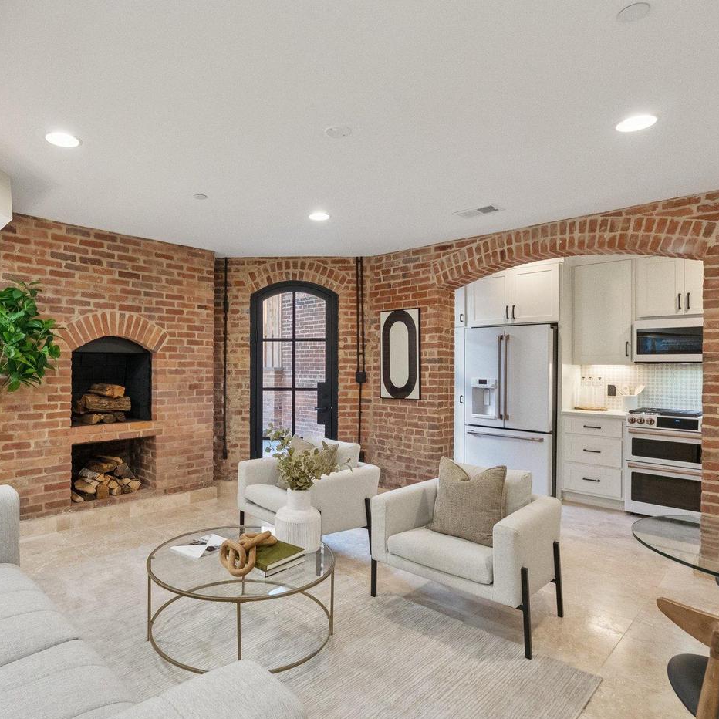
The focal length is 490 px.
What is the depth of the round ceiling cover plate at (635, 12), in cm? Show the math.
Endpoints: (616, 19), (651, 5)
Physical size ≈ 11.6 cm
Apparent size = √((651 − 616)² + (19 − 5)²) = 38 px
Distance = focal length × physical size / apparent size = 490 × 11.6 / 38 = 149.6 cm
